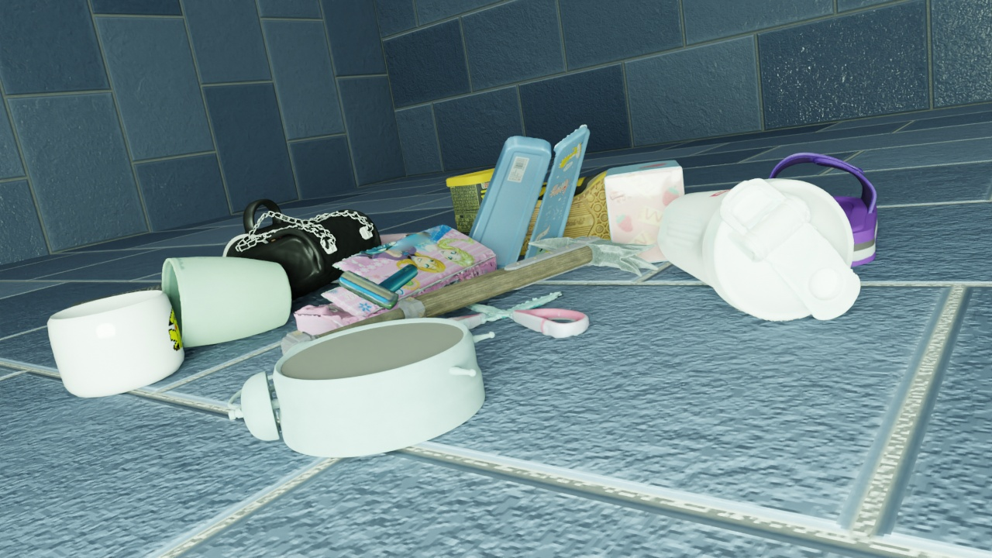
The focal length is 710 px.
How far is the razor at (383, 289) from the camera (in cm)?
54.8
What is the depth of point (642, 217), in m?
0.712
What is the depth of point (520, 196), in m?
0.807
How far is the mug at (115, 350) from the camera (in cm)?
60.7
